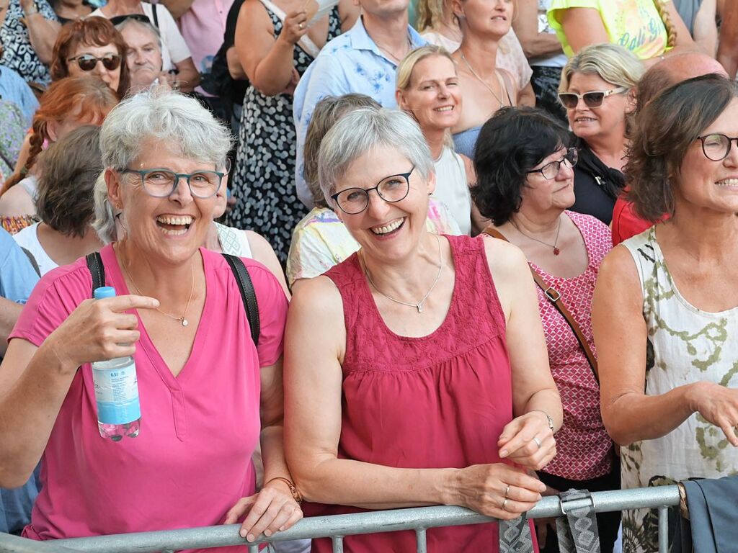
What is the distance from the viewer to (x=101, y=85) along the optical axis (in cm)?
450

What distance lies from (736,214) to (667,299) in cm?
37

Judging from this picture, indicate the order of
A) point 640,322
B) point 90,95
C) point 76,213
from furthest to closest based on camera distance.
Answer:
point 90,95
point 76,213
point 640,322

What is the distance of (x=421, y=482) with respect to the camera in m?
2.39

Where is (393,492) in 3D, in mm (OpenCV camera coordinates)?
(64, 554, 2402)

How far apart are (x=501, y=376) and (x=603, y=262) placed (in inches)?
22.1

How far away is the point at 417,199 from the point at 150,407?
0.90 meters

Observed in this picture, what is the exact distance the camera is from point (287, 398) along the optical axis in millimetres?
2520

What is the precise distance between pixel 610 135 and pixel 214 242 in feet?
6.65

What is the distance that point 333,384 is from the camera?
249 cm

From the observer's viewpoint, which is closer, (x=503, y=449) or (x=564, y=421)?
(x=503, y=449)

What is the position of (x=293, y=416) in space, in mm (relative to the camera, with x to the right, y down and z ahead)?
(-200, 373, 2496)

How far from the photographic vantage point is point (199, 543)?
2.25m

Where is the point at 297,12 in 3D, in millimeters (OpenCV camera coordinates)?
(-349, -1287, 4574)

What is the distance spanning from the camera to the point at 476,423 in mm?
2510

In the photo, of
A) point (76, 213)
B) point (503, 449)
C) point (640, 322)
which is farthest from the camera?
point (76, 213)

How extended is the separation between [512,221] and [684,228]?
107cm

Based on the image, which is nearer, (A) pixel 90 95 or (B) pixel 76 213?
(B) pixel 76 213

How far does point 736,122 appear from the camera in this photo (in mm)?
2662

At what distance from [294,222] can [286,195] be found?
15 centimetres

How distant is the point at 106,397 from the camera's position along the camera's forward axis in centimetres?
212

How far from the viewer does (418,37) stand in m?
5.16

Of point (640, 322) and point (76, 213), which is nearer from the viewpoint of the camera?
point (640, 322)
